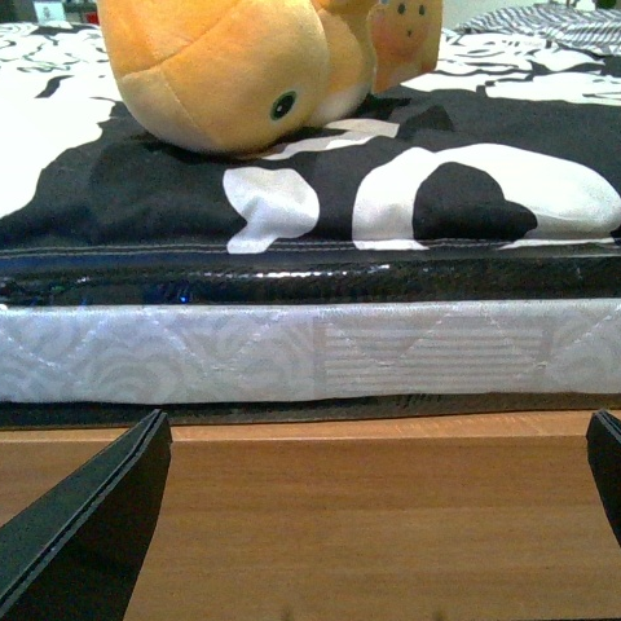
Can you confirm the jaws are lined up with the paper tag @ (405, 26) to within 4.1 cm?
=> no
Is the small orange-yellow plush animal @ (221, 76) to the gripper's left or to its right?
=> Should be left.
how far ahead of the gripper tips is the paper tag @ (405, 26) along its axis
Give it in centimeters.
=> The paper tag @ (405, 26): 27.1 cm.
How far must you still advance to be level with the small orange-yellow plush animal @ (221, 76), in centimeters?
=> About 16.5 cm along the axis.
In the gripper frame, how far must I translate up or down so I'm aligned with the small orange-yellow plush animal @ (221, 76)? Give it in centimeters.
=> You'd move 4.8 cm up.
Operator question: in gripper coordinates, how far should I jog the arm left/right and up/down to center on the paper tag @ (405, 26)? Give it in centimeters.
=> Shift 3.3 cm right and 6.6 cm up.
